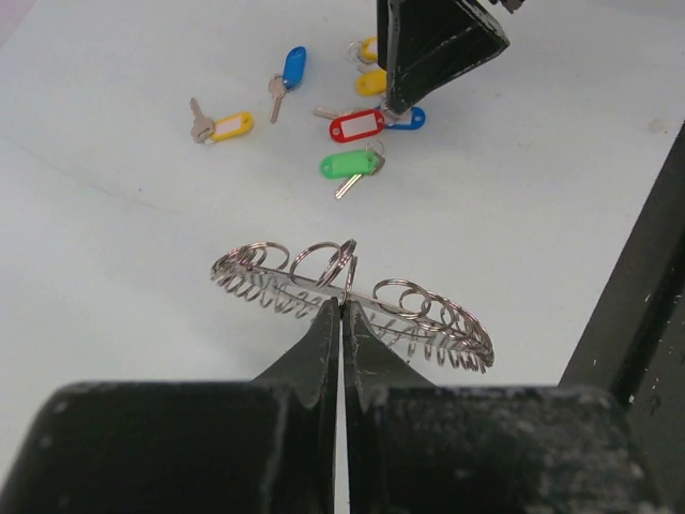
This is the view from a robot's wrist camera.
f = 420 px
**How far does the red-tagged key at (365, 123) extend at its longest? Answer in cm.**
4.9 centimeters

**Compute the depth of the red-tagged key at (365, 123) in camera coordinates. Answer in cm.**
36.3 centimeters

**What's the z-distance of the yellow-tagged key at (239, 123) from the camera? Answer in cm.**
39.1 centimeters

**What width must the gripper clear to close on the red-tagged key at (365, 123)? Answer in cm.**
2.2 centimeters

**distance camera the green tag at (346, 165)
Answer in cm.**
36.1 centimeters

